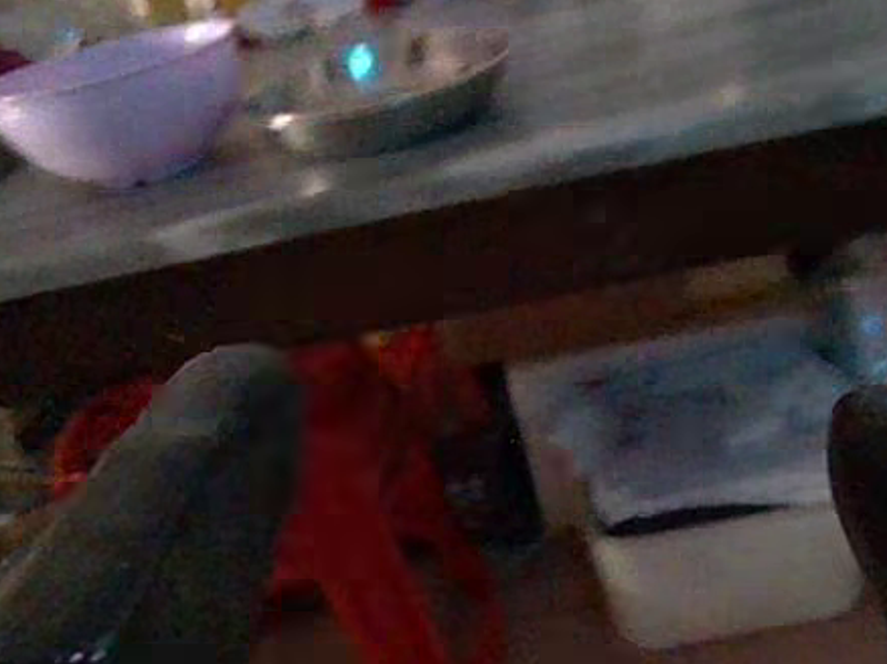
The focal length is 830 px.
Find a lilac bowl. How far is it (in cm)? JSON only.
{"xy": [118, 114], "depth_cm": 43.1}
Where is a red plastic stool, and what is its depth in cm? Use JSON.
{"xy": [371, 494], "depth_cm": 71.6}
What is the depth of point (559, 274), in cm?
44.8
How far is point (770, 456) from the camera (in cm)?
88.4
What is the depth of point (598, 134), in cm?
42.1
